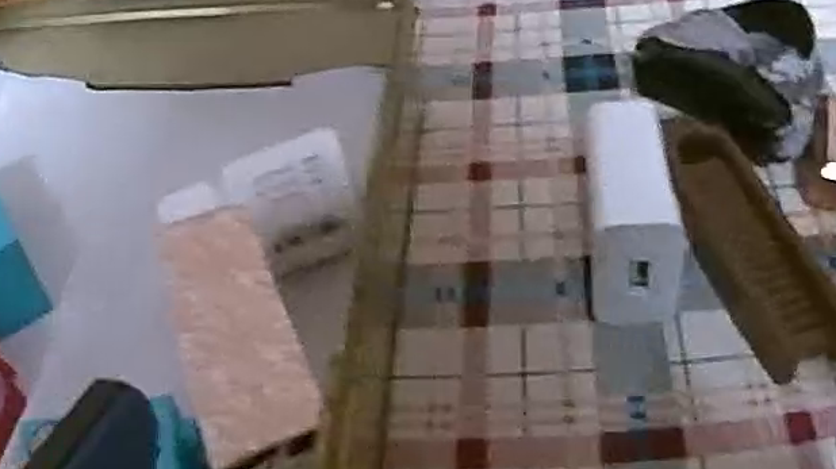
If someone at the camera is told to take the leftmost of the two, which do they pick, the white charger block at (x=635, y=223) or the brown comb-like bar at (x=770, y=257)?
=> the white charger block
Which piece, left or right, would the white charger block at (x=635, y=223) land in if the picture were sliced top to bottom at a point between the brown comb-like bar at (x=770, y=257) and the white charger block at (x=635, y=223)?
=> left
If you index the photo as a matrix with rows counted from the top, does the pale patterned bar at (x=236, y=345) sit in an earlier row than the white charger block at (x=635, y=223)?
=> no
